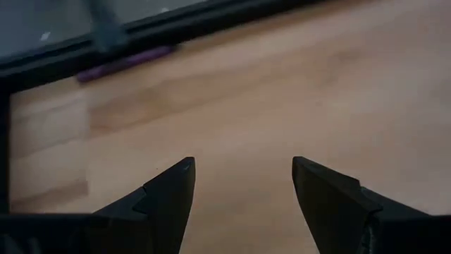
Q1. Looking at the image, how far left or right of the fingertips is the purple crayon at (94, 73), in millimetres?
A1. left 124 mm

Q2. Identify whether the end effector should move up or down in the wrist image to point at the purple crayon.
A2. up

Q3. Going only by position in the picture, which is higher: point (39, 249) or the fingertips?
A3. the fingertips

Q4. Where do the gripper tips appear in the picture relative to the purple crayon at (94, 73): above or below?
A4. below

